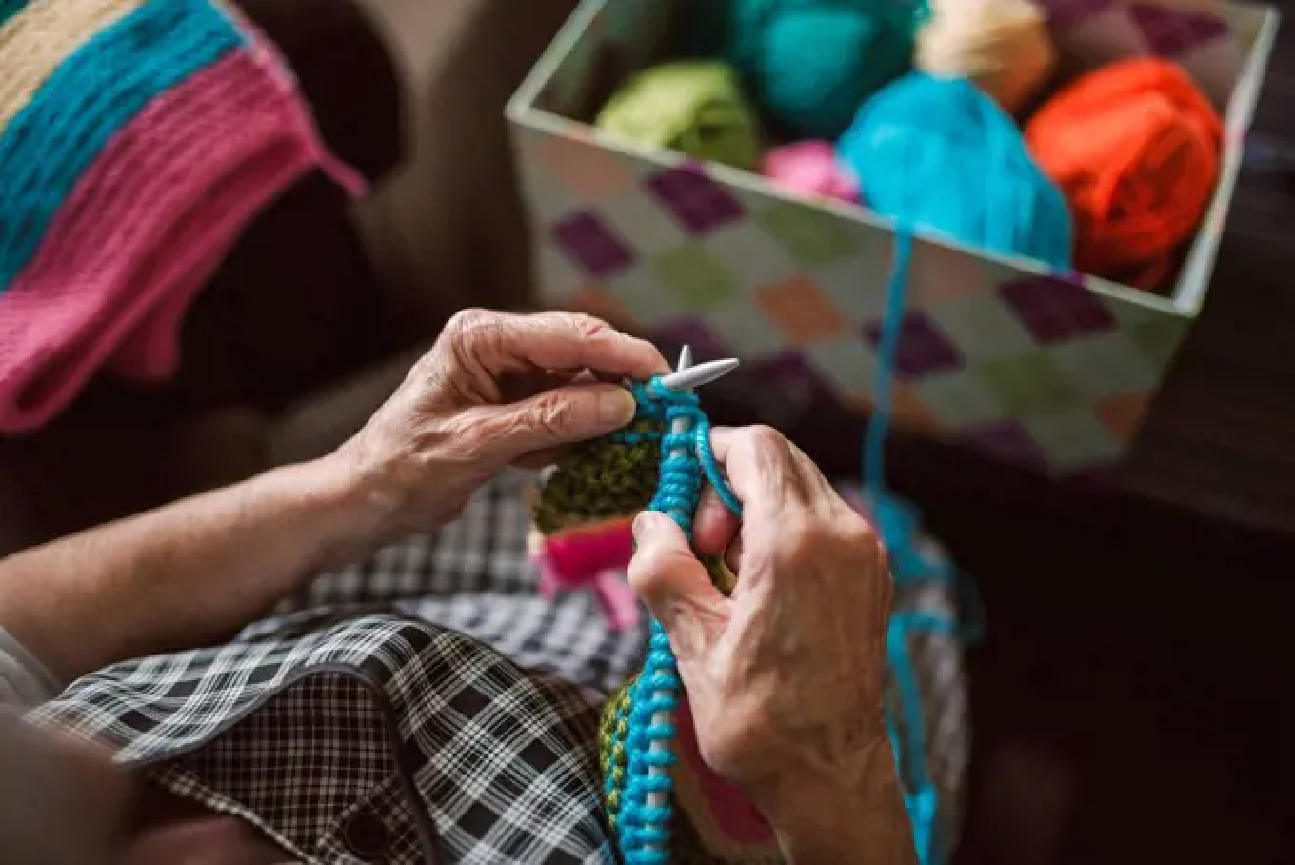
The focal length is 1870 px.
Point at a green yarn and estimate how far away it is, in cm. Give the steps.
Pixel: (686, 113)
Opposite edges: (612, 96), (758, 128)
Apparent size = √((758 - 612)² + (128 - 96)²) = 149 px
True size ≈ 6.6 cm
Depth = focal length × true size / apparent size = 1870 × 6.6 / 149 = 82.8 cm
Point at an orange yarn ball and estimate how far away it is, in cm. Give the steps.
Pixel: (1130, 164)
Opposite edges: (1128, 60), (1137, 286)
Apparent size = √((1137 - 1128)² + (286 - 60)²) = 226 px
True size ≈ 9.6 cm
Depth = focal length × true size / apparent size = 1870 × 9.6 / 226 = 79.4 cm
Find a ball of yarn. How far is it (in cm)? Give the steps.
Pixel: (956, 170)
Opposite edges: (861, 109), (1071, 242)
Apparent size = √((1071 - 861)² + (242 - 109)²) = 249 px
True size ≈ 10.5 cm
Depth = focal length × true size / apparent size = 1870 × 10.5 / 249 = 78.9 cm
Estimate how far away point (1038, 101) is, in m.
0.845
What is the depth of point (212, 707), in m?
0.607
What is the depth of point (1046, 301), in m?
0.753
